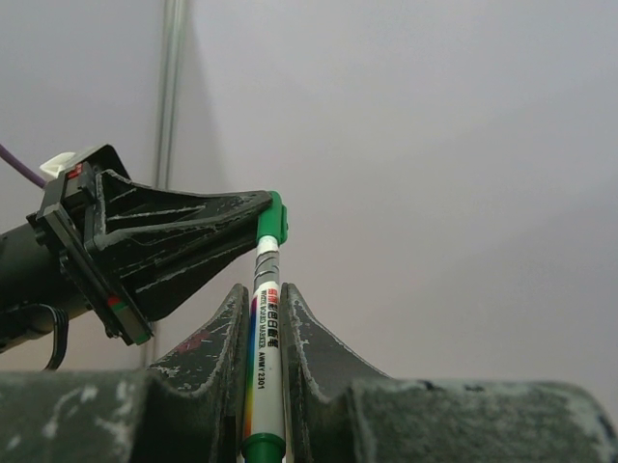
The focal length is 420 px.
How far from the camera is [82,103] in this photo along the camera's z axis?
2.320 feet

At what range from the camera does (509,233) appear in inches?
26.97

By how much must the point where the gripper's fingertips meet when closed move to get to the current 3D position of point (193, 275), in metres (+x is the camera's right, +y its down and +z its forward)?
(-0.042, 0.000, 0.055)

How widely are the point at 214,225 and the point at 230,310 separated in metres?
0.09

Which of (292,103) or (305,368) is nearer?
(305,368)

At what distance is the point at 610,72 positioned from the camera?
626mm

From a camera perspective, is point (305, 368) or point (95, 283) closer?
point (305, 368)

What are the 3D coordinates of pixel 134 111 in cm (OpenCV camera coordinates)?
(-35.4, -24.4, 82.1)

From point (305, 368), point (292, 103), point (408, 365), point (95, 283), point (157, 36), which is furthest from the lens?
point (157, 36)

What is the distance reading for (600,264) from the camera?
64.5cm

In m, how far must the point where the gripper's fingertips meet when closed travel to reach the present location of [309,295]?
0.68

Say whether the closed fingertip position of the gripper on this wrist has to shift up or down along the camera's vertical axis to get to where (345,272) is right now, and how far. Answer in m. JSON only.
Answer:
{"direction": "down", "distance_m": 0.055}

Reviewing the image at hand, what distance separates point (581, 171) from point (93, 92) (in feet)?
2.67

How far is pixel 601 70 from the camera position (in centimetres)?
63.0

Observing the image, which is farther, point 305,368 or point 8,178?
point 8,178

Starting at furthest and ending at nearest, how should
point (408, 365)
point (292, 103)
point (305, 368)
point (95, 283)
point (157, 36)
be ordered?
point (157, 36)
point (292, 103)
point (408, 365)
point (95, 283)
point (305, 368)

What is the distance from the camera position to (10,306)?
195 mm

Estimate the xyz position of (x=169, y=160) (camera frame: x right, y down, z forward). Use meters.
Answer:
(-0.310, -0.157, 0.907)

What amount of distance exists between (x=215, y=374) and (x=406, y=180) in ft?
2.30

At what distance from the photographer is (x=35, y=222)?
0.580ft

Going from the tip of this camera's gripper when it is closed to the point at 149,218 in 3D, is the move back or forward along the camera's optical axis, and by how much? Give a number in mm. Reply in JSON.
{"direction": "forward", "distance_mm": 57}

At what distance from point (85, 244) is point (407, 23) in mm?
702

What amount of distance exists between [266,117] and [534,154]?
0.47 meters

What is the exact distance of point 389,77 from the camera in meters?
0.74

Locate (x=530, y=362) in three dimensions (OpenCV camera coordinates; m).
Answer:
(0.351, 0.208, 0.685)

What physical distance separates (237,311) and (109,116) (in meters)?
0.78

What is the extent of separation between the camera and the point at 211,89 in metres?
0.86
